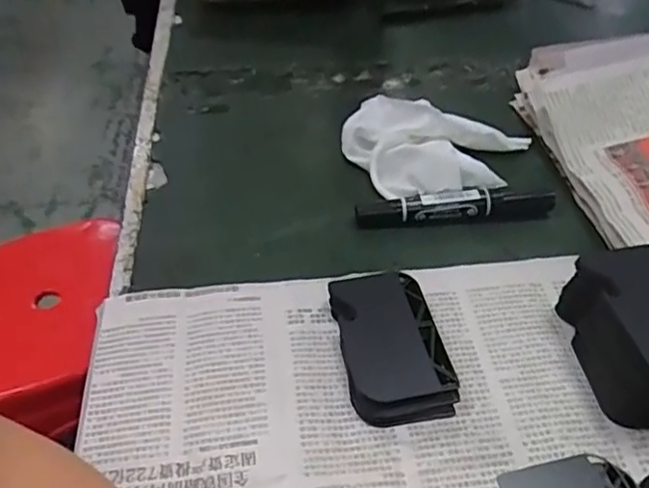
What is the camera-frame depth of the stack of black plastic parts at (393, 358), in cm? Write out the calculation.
Edge pixels: (378, 273), (411, 422)
Physical span across the line of sight ~ 8.7 cm
Span in the image = sqrt((411 - 378)**2 + (422 - 273)**2) = 153 px
Focal length ~ 610 px
Depth = focal length * physical span / span in the image = 610 * 8.7 / 153 = 34.7 cm
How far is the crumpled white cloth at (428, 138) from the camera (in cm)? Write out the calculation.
Edge pixels: (341, 127), (528, 149)
Physical span across the line of sight ~ 14.6 cm
Span in the image = sqrt((528 - 341)**2 + (149 - 127)**2) = 188 px
Depth = focal length * physical span / span in the image = 610 * 14.6 / 188 = 47.4 cm
